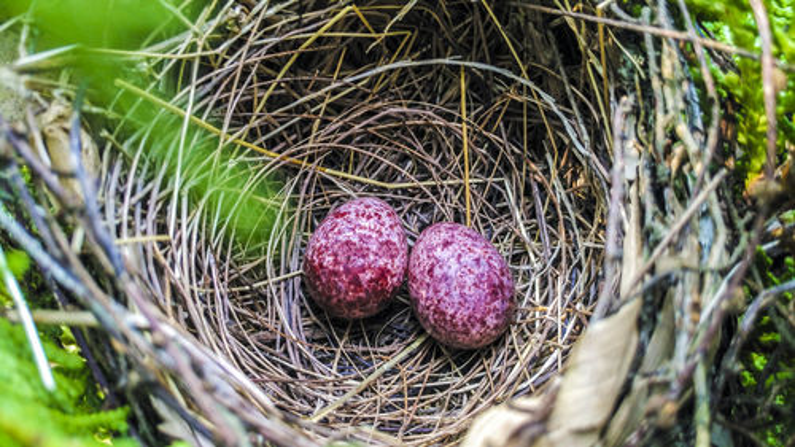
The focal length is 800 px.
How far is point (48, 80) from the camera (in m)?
0.12
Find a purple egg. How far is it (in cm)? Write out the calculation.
Position in the image: (460, 287)
Edges: (434, 225), (484, 345)
Size in the image = sqrt((484 - 434)^2 + (345 - 225)^2) = 130 px
True size: about 2.4 cm
Distance from the camera = focal length * true size / size in the image = 800 * 2.4 / 130 = 14.8 cm
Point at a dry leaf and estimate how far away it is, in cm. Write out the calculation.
Position in the image: (62, 147)
Edges: (50, 105), (81, 198)
Size in the image = sqrt((81 - 50)^2 + (198 - 105)^2) = 98 px
True size: about 1.4 cm
Distance from the camera = focal length * true size / size in the image = 800 * 1.4 / 98 = 11.4 cm
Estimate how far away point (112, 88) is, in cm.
13.0
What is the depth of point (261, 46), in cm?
15.2
